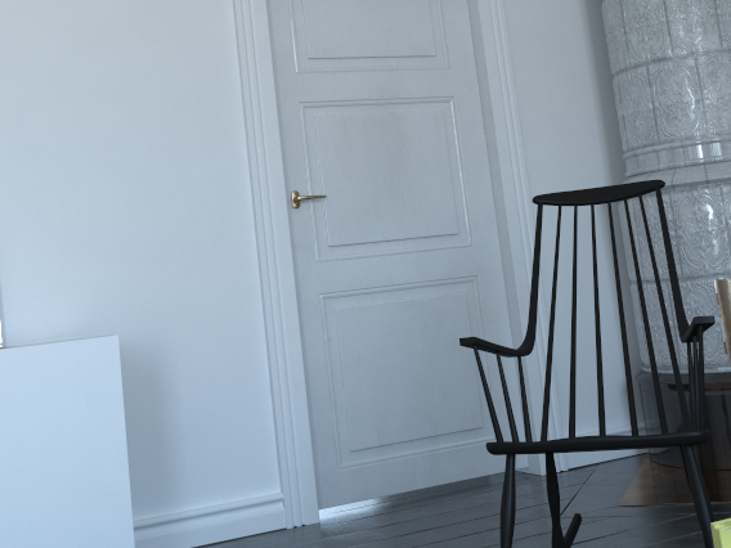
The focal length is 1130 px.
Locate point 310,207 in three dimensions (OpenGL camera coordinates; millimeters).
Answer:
(-204, 247, -4234)

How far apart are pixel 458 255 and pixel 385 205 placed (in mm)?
368

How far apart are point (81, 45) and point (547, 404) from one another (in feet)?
6.47

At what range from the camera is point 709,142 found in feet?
13.9

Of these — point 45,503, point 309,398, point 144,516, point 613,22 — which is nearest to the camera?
point 45,503

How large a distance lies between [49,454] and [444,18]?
92.2 inches

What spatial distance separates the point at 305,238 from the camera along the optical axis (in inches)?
166

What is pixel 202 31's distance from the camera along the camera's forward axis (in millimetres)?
4024

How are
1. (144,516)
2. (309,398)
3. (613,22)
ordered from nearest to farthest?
(144,516), (309,398), (613,22)

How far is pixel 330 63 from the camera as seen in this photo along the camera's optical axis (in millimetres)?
4302

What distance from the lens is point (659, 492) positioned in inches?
156

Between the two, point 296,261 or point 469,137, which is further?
point 469,137

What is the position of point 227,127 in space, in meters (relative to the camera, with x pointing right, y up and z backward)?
(-0.50, 0.52, -4.05)

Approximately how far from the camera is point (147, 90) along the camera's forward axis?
12.9 ft

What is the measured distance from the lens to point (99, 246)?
383cm

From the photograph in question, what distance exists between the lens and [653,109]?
171 inches

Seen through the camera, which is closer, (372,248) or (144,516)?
(144,516)

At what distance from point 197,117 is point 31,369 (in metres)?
1.20

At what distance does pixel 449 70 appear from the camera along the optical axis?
452 cm

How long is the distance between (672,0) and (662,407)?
185 cm

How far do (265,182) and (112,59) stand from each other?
2.28 ft

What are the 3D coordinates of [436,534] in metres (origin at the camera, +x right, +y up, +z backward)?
(0.22, -0.80, -3.72)

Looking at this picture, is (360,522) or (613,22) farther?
(613,22)
